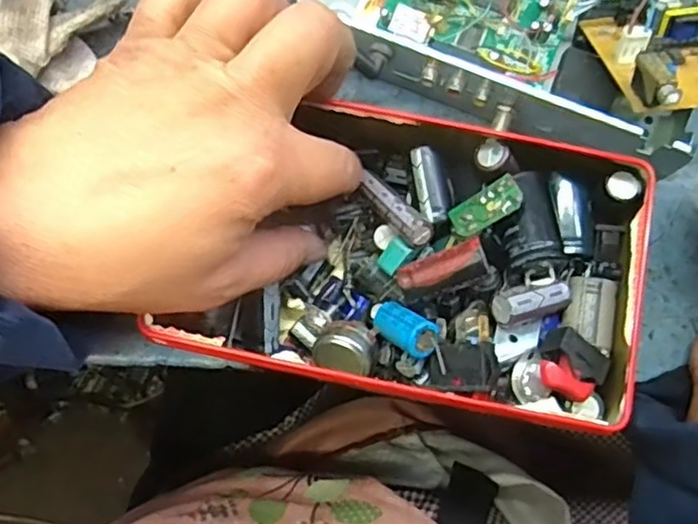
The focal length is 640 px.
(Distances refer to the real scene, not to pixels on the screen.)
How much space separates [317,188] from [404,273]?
57 millimetres

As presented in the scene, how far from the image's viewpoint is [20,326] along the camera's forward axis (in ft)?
0.641

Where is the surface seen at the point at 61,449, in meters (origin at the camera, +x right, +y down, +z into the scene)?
(-0.489, 0.319, 1.093)

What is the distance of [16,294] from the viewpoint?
0.209 m

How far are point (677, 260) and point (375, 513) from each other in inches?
8.26

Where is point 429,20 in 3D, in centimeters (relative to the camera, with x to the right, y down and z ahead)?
(4.3, -12.9, 34.2)

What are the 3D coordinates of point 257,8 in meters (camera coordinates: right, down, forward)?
(-0.032, -0.089, 0.226)

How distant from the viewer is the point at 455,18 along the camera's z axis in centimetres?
34.1

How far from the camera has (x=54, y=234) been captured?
207 mm

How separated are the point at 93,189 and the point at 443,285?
14.0cm

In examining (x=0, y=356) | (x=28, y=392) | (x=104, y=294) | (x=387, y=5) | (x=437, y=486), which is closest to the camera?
(x=0, y=356)

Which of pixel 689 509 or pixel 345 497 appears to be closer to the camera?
pixel 689 509

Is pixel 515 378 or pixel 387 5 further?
pixel 387 5

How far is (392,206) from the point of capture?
0.935ft

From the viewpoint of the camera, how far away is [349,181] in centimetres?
26.0

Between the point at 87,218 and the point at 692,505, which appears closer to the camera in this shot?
the point at 87,218

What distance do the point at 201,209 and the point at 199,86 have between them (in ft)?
0.141

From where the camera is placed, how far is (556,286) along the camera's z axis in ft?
0.923

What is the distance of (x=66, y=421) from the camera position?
1.107 meters

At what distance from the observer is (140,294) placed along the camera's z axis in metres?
0.226

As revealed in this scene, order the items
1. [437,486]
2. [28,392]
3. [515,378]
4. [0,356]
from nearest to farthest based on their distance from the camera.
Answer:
[0,356]
[515,378]
[437,486]
[28,392]

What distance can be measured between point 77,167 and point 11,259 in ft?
0.118

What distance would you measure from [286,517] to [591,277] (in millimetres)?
199
